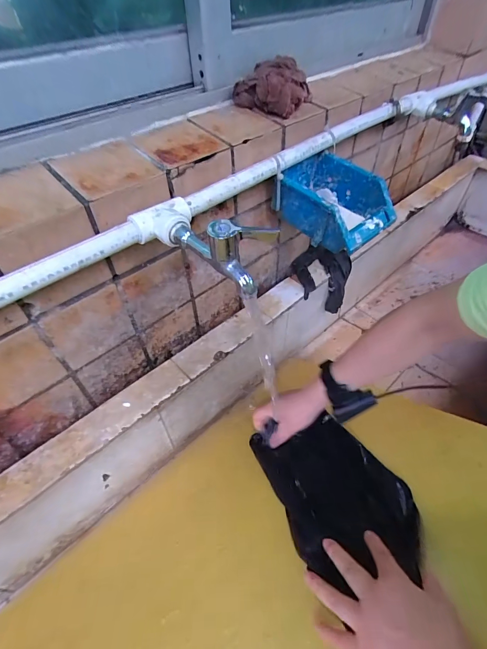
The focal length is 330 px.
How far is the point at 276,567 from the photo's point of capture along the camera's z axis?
0.411 m

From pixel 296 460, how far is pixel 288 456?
0.048 ft

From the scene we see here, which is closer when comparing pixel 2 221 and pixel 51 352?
pixel 2 221

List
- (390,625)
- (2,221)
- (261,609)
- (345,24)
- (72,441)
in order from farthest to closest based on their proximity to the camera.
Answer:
(345,24)
(72,441)
(261,609)
(2,221)
(390,625)

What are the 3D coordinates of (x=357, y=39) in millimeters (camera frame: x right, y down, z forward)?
(224, -561, 652)

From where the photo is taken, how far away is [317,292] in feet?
2.217

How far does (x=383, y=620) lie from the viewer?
293 mm

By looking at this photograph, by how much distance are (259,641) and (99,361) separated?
1.269ft

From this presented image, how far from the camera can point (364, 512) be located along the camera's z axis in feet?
1.405

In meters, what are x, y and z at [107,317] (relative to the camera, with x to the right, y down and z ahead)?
(-0.184, -0.009, 0.451)

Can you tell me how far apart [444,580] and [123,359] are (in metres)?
0.480

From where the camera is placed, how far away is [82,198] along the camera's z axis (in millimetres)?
357

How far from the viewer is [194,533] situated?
19.42 inches

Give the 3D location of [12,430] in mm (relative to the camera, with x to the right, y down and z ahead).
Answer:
(-305, 139, 438)

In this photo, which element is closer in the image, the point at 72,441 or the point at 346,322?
the point at 72,441

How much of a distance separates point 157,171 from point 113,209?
0.074 meters

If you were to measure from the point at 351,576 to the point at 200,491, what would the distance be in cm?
27.2

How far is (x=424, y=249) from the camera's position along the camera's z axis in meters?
1.060

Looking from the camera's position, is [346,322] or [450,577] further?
[346,322]

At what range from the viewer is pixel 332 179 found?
573 mm

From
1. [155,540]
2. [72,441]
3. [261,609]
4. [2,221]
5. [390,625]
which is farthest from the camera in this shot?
[155,540]

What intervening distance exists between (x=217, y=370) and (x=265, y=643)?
13.48 inches

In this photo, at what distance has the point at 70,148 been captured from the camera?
41.1 centimetres
